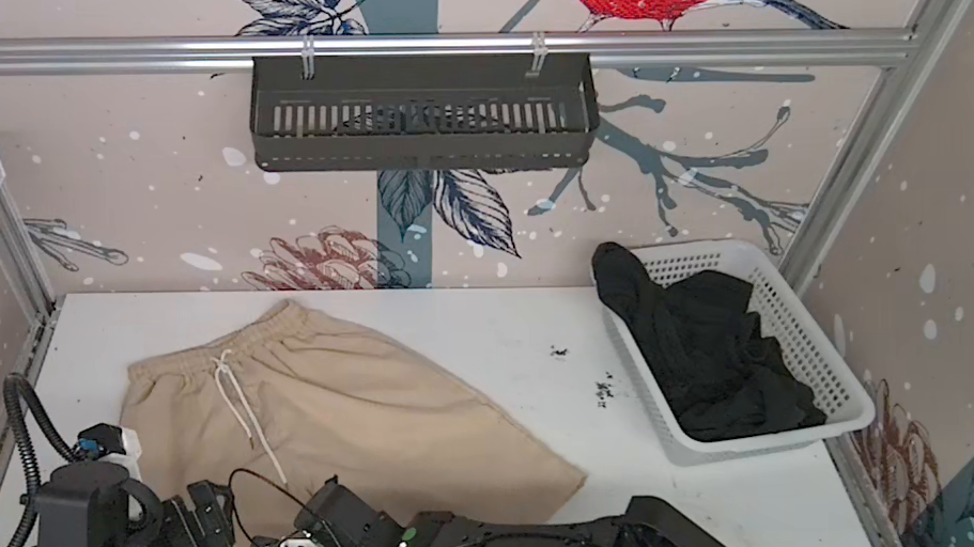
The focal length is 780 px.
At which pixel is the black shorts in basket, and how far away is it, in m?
(701, 335), 1.100 m
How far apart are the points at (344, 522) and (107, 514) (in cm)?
23.1
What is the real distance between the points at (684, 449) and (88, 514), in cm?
69.1
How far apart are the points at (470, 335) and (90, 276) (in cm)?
60.8
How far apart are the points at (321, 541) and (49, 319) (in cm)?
73.6
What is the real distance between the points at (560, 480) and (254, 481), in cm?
45.9
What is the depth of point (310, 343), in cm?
115.2
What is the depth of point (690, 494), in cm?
100.4
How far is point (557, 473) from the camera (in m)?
1.015
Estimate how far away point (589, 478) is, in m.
1.012
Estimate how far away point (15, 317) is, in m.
1.227
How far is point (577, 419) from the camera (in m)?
1.072
